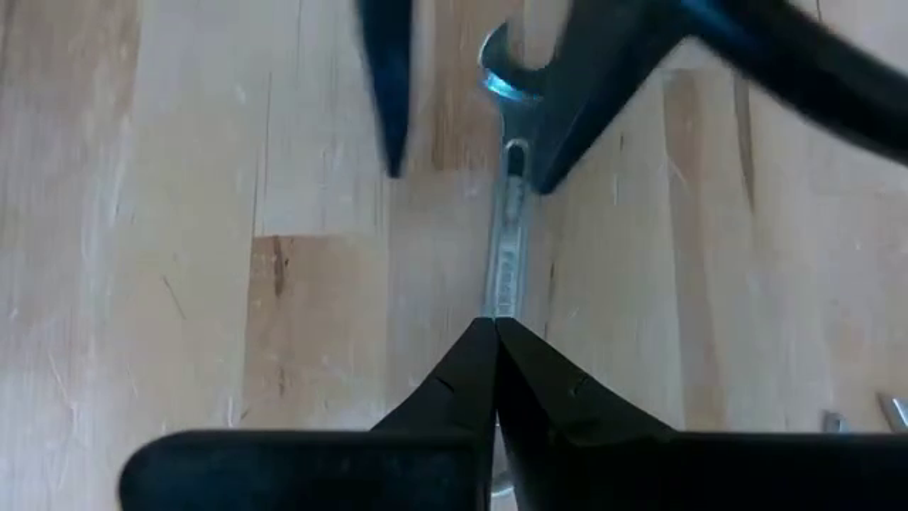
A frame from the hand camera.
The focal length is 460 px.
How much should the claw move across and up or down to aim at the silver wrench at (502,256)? Right 0.4 cm and up 0.8 cm
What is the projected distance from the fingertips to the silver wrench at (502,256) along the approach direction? Roughly 3.7 cm
